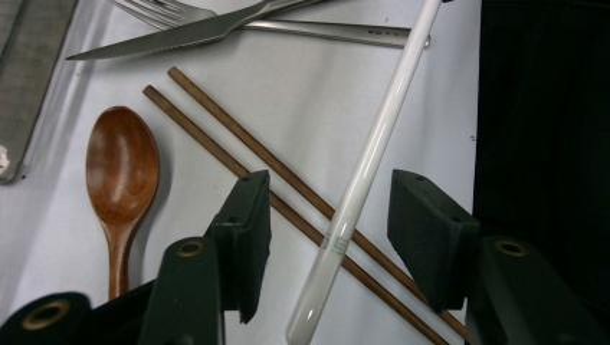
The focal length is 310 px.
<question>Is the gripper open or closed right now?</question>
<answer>The gripper is open.</answer>
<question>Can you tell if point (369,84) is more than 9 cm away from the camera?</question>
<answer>Yes</answer>
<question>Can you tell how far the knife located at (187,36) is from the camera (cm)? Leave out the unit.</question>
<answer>18.8</answer>
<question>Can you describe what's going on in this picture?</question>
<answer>Several utensils are laid out on a pale surface, including a wooden spoon, a pair of wooden chopsticks, a knife and a fork. A long, glossy rod lies across the chopsticks, and the two jaws of a gripper reach in from the bottom of the view.</answer>
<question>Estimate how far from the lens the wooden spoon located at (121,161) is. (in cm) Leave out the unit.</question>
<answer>16.8</answer>
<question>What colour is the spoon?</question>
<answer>Reddish brown</answer>
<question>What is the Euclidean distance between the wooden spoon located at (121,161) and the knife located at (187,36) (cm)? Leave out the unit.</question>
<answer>8.4</answer>
